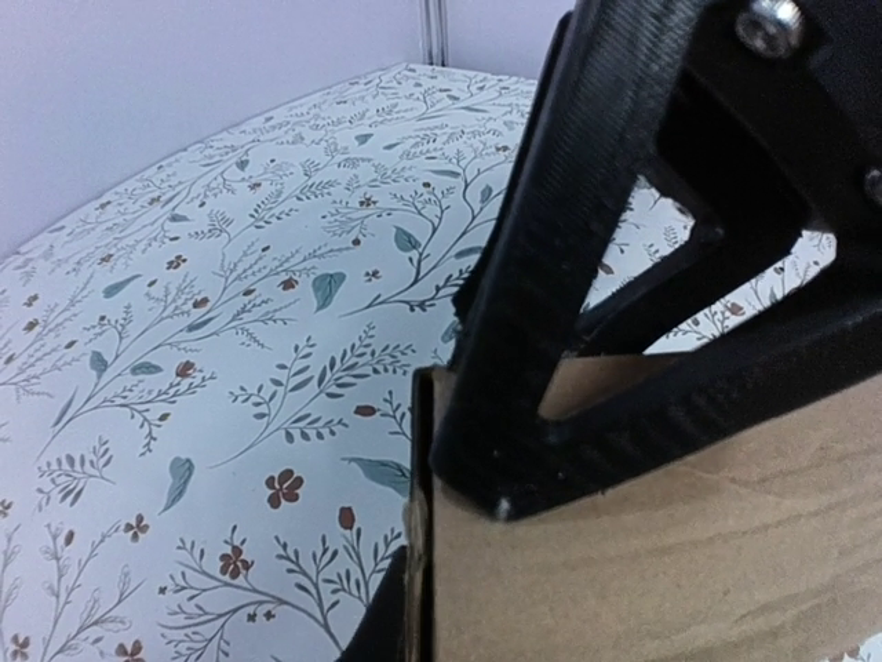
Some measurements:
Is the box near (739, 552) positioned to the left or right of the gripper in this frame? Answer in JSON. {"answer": "right"}
